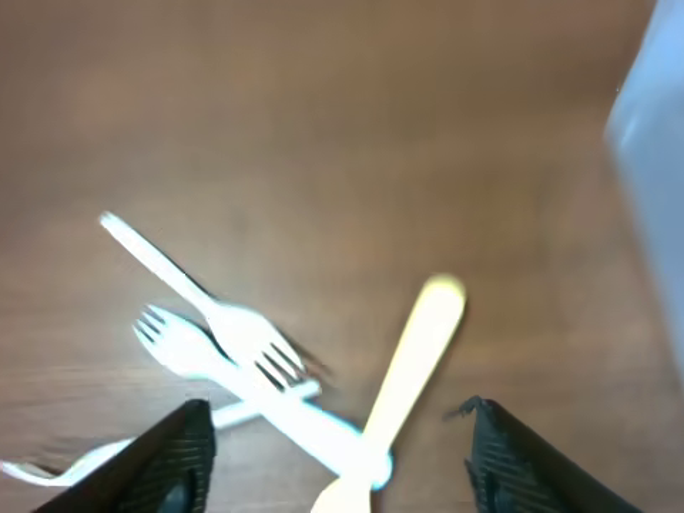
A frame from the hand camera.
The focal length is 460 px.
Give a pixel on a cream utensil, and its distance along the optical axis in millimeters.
column 409, row 356, 232 mm
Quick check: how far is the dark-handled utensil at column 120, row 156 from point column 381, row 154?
I can't find the dark-handled utensil in this picture.
